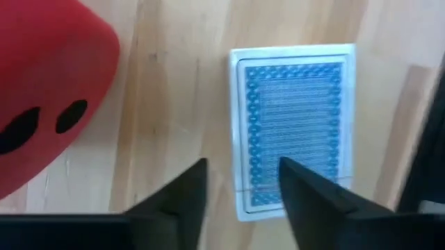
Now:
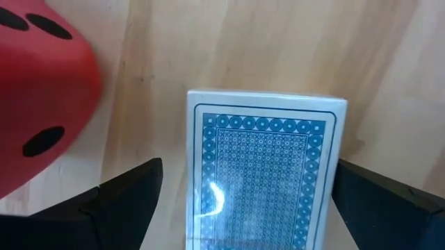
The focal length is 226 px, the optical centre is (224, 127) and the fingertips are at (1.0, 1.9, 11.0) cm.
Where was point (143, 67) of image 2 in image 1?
[157, 43]
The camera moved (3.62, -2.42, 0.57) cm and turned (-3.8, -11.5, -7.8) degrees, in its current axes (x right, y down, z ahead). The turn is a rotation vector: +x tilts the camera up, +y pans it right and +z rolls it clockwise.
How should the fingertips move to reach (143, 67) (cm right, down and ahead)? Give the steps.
Same point in image 1: (157, 43)
Lens distortion: small
Without the rotation = (157, 43) rotated by (3.8, 11.5, 7.8) degrees = (216, 23)
Shift in x = 216 − 143 = 73 px
Pixels from centre = 216 − 224 = -8 px
Depth = (focal length × move right − pixels from centre × move ahead) / shift = (226 × 3.62 − (-8) × 0.57) / 73 = (818.12 − (-4.56)) / 73 = 822.68 / 73 = 11.3 cm
Right of the camera = (x − centre x) × depth / focal length = (143 − 224) × 11.3 / 226 = -4.1 cm
Down from the camera = (y − centre y) × depth / focal length = (67 − 127) × 11.3 / 226 = -3.0 cm
From the fingertips = (right, down, depth) − fingertips = (-4.1, -3.0, 11.3) − (1.0, 1.9, 11.0) = (-5.1, -4.9, 0.3) cm
Would the fingertips close on that exact spot? no
